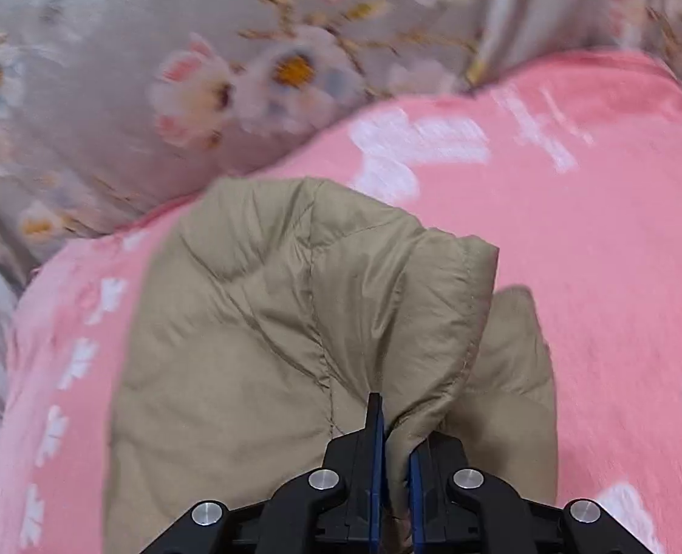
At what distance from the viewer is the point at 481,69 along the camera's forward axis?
574mm

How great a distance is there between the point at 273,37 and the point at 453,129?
337 mm

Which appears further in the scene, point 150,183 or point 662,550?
point 150,183

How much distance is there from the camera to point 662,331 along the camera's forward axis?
0.681ft

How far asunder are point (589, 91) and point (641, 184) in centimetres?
26.5

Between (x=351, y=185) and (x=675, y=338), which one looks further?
(x=351, y=185)

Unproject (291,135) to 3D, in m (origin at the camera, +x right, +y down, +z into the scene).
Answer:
(-0.102, -0.274, 0.696)

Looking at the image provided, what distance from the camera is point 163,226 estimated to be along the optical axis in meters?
0.74

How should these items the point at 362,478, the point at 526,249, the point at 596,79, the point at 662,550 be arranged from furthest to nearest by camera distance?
the point at 596,79 > the point at 526,249 > the point at 662,550 > the point at 362,478

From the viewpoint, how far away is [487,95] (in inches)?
23.46

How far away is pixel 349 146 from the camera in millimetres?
630

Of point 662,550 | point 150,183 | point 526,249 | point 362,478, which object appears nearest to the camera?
point 362,478

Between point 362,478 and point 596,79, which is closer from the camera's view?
point 362,478

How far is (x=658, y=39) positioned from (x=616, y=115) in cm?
23.0

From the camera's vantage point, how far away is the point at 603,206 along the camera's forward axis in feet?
1.05

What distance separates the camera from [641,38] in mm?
420

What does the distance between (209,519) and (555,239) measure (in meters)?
0.36

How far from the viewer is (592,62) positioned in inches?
18.45

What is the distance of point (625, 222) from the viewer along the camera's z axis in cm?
29.5

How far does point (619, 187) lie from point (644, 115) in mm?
247

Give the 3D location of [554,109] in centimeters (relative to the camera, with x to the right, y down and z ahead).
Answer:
(33.8, -28.8, 50.6)

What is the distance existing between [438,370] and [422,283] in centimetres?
2.5

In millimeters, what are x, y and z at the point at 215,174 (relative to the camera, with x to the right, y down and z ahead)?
(-264, -213, 735)
